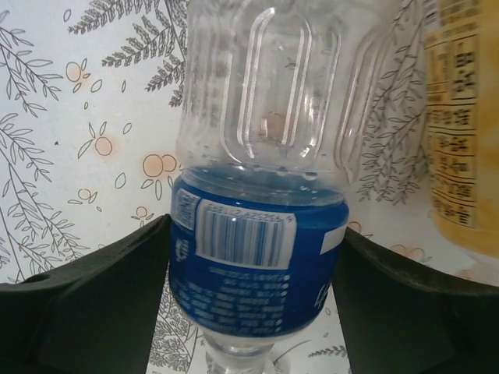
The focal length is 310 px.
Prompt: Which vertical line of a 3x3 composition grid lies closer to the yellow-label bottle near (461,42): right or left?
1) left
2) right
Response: 2

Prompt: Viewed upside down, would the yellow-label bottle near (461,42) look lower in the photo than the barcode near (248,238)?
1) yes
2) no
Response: 1

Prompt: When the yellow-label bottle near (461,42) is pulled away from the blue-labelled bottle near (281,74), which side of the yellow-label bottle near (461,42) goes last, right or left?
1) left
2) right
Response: 1

